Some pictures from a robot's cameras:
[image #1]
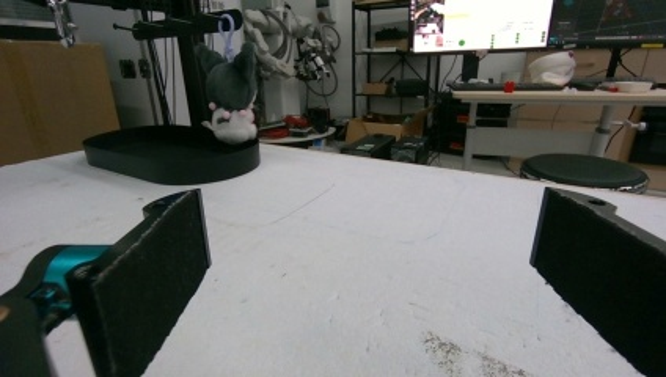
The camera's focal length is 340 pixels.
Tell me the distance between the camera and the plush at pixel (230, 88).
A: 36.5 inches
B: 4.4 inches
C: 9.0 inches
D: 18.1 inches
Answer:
D
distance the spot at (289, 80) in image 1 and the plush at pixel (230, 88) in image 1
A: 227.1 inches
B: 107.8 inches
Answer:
B
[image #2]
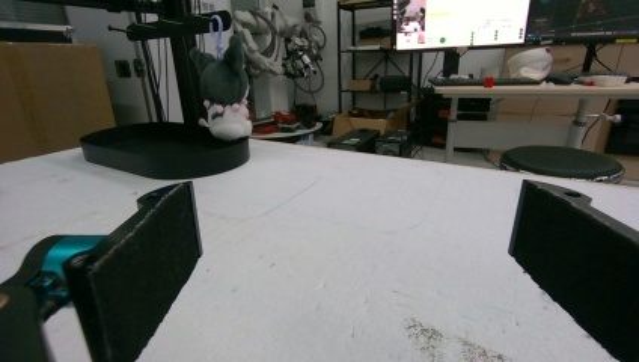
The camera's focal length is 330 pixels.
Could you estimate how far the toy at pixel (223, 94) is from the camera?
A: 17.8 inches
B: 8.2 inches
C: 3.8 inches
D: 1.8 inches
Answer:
A
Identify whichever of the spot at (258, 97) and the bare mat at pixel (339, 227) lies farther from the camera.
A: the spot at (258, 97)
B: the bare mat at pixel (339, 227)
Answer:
A
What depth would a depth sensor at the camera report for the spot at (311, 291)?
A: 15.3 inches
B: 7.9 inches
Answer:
B
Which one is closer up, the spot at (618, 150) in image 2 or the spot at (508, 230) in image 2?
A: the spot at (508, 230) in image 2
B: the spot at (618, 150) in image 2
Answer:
A
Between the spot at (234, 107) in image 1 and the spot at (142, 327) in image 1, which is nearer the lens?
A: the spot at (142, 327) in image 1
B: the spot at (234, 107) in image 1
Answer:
A
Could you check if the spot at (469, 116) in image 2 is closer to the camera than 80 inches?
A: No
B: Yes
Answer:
A
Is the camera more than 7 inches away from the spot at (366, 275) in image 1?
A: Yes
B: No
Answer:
A
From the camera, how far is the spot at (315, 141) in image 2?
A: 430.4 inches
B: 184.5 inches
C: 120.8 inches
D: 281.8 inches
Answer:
C
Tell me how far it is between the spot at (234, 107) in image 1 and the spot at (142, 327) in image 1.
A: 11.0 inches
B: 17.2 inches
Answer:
B
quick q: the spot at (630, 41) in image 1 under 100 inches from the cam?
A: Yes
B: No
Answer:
A
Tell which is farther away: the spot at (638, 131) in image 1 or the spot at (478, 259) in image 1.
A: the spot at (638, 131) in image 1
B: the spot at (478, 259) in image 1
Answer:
A
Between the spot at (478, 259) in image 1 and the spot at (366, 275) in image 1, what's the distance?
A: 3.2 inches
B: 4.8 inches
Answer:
A
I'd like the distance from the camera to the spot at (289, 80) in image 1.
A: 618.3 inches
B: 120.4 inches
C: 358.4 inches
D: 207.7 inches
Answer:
B
